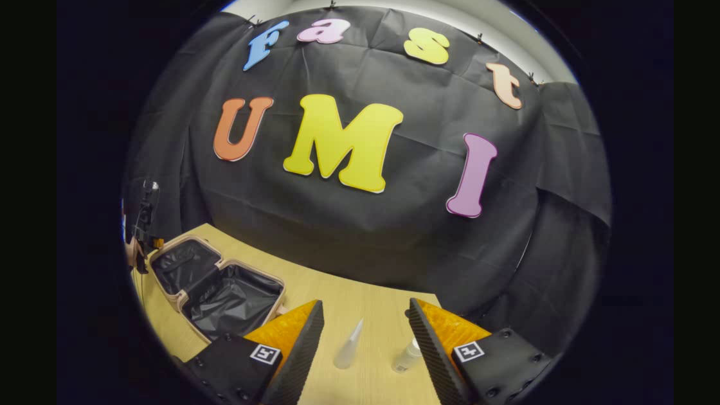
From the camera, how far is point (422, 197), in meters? 0.674
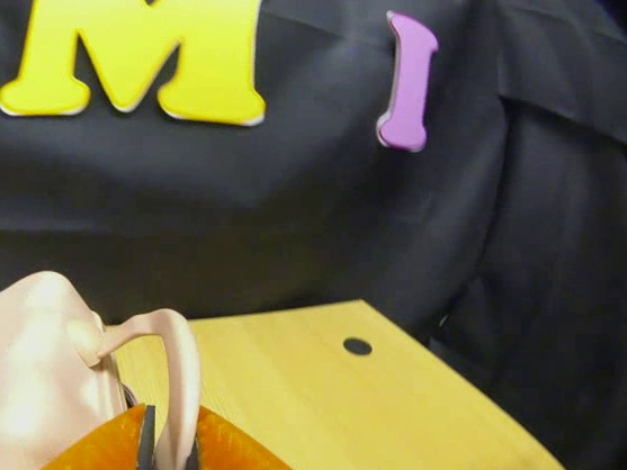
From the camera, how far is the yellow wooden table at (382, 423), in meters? 0.387
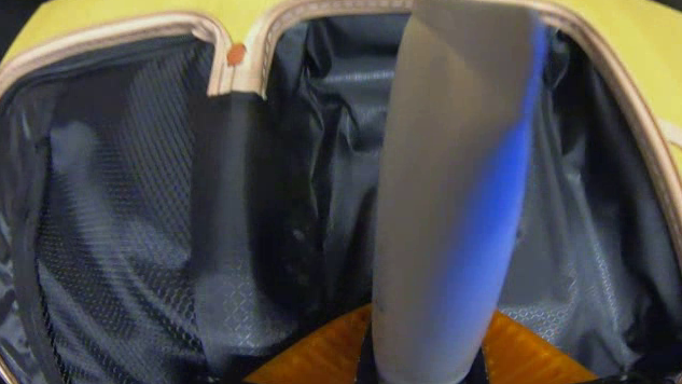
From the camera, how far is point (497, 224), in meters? 0.062
